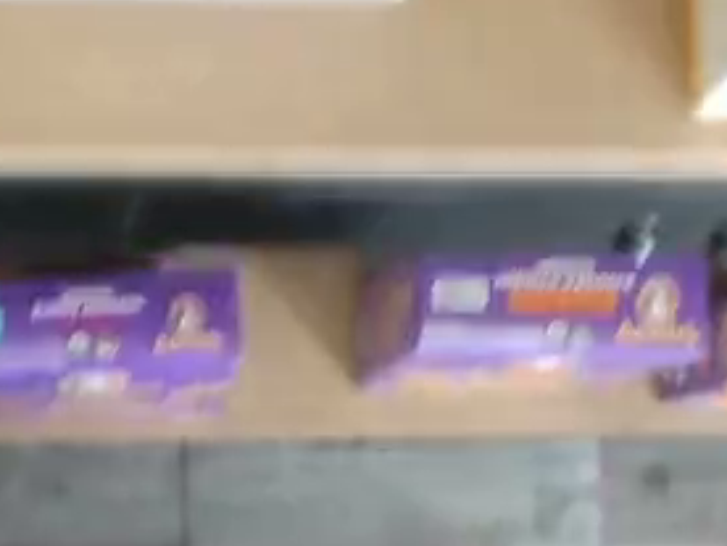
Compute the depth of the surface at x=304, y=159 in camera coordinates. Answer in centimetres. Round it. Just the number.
28
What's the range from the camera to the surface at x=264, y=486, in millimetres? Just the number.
989
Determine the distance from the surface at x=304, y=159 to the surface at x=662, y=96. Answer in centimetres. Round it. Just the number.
6
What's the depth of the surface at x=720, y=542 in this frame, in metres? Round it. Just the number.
1.02
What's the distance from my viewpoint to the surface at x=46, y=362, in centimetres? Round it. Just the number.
71
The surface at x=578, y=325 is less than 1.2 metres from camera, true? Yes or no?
Yes.
